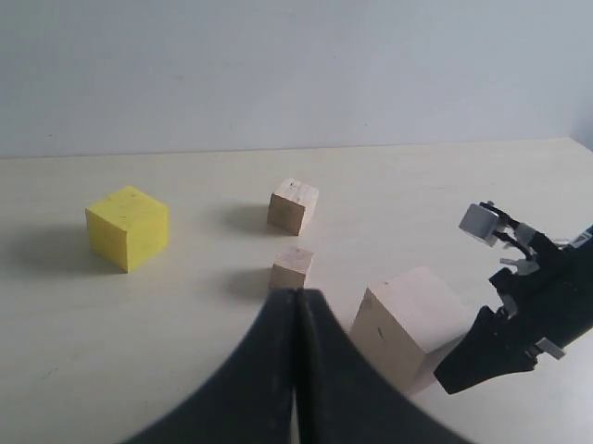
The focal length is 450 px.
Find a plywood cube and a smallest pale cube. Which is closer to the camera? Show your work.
Plywood cube: pixel (293, 203), depth ~ 57.7 cm
Smallest pale cube: pixel (291, 267), depth ~ 49.2 cm
Depths: 49.2 < 57.7
Closer: smallest pale cube
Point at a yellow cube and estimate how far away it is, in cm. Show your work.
Pixel: (126, 222)
Opposite edges: (92, 250), (162, 203)
Size in the image = sqrt((162 - 92)**2 + (250 - 203)**2) = 84 px
Actual size ~ 9.3 cm
Depth = focal length * actual size / size in the image = 450 * 9.3 / 84 = 49.8 cm
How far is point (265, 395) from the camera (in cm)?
7.0
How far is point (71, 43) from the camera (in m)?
0.560
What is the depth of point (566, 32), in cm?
81.6
